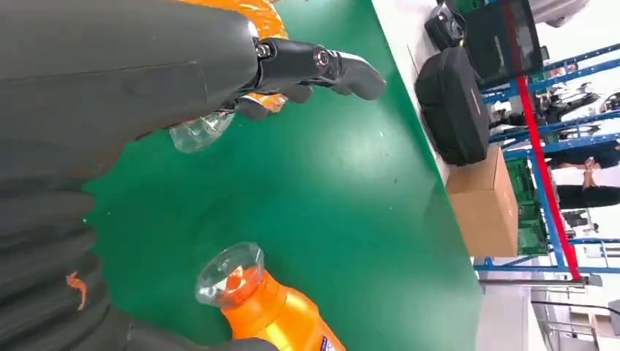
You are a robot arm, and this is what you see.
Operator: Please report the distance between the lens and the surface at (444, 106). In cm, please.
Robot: 71.7 centimetres, roughly.
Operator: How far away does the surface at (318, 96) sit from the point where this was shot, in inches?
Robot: About 17.5 inches from the camera.
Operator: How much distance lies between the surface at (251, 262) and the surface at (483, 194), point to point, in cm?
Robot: Straight line: 65.1 centimetres.
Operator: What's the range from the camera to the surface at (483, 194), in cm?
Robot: Roughly 72.8 centimetres.
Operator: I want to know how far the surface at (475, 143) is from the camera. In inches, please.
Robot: The surface at (475, 143) sits about 29.6 inches away.
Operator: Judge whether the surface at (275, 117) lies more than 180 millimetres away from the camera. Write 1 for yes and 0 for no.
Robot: 1
